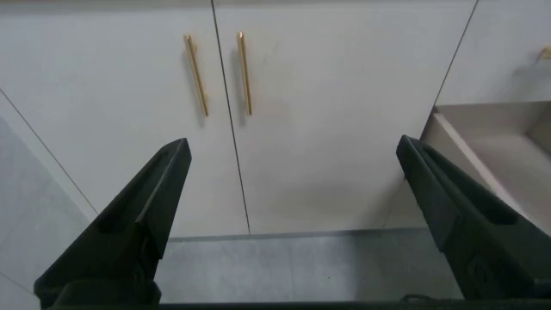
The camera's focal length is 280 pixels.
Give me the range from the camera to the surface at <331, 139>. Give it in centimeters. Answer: Its depth is about 60.5 centimeters.
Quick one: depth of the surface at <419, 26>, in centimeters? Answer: About 44.9 centimeters.
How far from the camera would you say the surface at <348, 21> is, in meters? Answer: The depth is 0.435 meters.
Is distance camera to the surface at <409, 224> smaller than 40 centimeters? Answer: no
